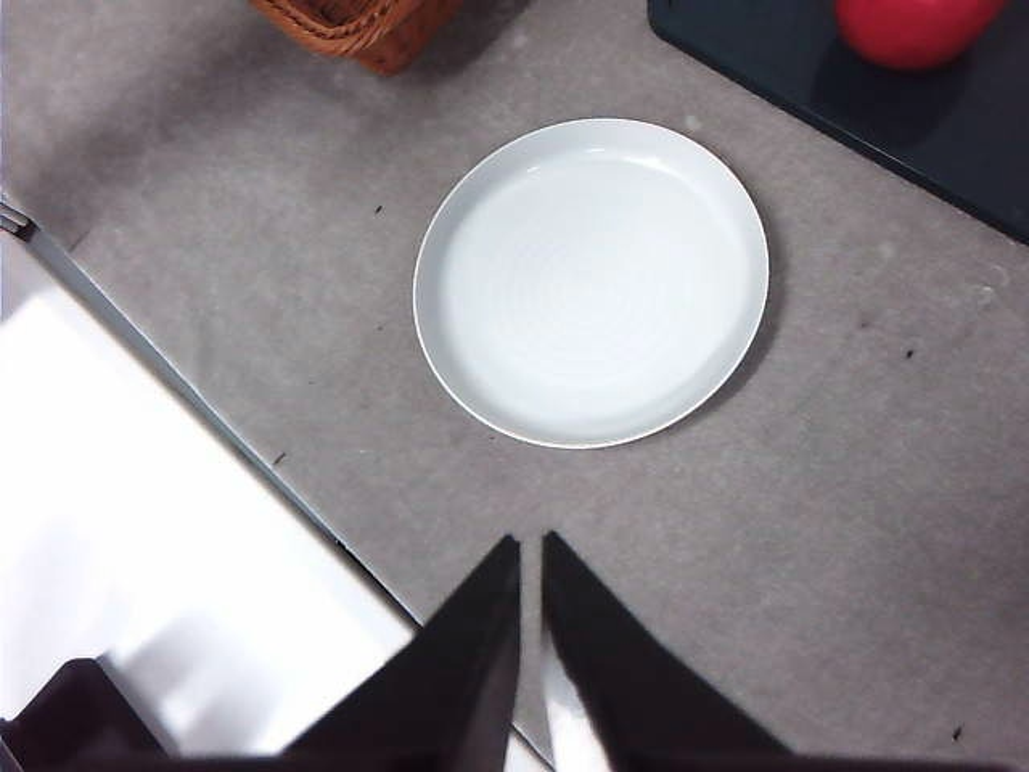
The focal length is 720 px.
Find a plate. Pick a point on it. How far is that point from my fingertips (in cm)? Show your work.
Where the fingertips would meet: pixel (533, 557), depth ≈ 12.3 cm
Plate: pixel (594, 279), depth ≈ 39.3 cm
Forward = object depth − fingertip depth = 39.3 − 12.3 = 27.0 cm
Right of the fingertips ≈ 3.5 cm
Down from the fingertips ≈ -8.7 cm
Straight-line distance = √(forward² + right² + down²) = √(27.0² + 3.5² + (-8.7)²) = 28.6 cm
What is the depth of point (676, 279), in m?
0.382
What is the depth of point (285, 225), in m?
0.452
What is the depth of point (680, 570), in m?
0.345
